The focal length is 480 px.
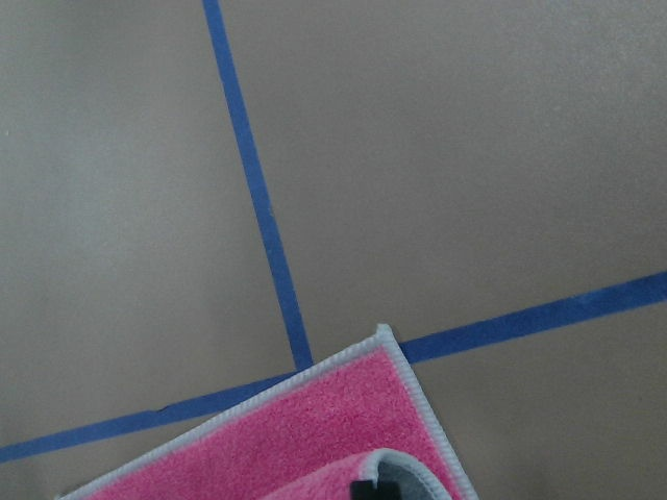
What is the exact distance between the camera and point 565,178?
192mm

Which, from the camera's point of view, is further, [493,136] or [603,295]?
[493,136]

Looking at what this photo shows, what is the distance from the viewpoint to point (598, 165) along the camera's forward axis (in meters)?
0.188

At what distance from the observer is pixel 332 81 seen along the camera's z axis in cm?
23.6

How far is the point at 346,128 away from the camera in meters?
0.232

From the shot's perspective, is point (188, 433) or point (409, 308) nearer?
point (409, 308)

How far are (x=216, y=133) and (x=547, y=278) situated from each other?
0.182 meters

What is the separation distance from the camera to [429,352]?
209mm

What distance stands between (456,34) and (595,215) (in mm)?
98

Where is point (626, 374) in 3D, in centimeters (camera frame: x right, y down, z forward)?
(11.0, 4.7, 17.9)

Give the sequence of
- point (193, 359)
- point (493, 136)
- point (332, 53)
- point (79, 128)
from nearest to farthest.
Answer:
point (493, 136) < point (332, 53) < point (193, 359) < point (79, 128)

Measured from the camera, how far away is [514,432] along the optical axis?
193 millimetres

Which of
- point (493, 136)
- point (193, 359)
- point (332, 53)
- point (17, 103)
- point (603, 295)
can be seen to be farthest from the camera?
point (17, 103)

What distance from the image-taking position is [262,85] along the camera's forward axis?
0.253m

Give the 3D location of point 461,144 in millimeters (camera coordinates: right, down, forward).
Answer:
(55, -45, 210)

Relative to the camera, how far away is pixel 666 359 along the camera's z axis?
0.573ft

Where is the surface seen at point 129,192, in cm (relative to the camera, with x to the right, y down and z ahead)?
(-12.1, -3.3, 28.5)

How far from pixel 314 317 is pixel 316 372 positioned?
2.6 cm

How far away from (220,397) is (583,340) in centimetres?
17.3

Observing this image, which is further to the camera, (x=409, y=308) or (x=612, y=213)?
(x=409, y=308)

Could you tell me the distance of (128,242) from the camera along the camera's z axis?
0.283m

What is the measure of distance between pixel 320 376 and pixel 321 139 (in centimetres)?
11.5

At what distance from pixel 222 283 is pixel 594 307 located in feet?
0.570
